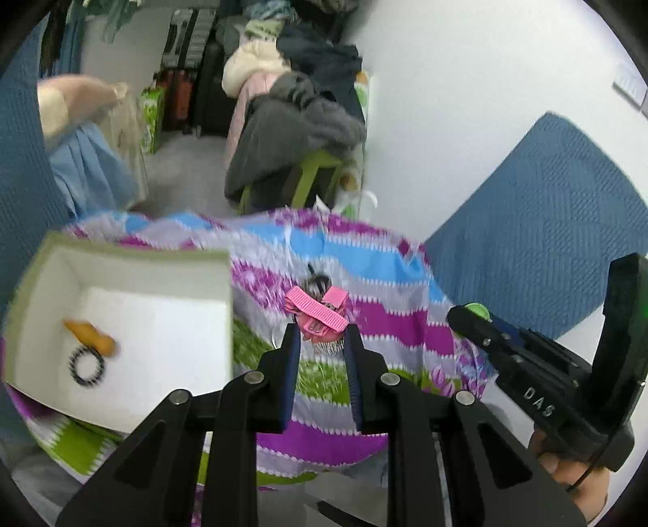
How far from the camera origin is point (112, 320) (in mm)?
229

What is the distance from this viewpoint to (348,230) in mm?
482

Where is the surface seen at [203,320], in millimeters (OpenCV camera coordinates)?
(-147, 66, 282)

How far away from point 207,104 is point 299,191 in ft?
3.142

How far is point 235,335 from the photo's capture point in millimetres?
282

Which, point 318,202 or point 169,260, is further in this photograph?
point 318,202

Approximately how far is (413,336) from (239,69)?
1200 mm

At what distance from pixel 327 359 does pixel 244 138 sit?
76.1cm

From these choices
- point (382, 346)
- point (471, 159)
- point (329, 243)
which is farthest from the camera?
point (471, 159)

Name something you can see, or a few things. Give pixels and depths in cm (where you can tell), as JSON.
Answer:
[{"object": "orange clip", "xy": [91, 337]}, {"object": "pink hair clip", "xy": [318, 314]}, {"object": "striped cloth", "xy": [389, 324], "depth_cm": 38.8}]

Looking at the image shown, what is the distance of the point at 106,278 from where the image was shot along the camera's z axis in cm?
22.3

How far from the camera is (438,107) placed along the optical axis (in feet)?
1.814

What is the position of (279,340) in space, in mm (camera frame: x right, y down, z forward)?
(-53, 93, 305)

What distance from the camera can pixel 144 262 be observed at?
211 millimetres

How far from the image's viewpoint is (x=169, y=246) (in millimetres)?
306

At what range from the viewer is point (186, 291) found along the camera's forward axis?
0.271m

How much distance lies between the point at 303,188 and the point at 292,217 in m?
0.263

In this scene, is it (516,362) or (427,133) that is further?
(427,133)
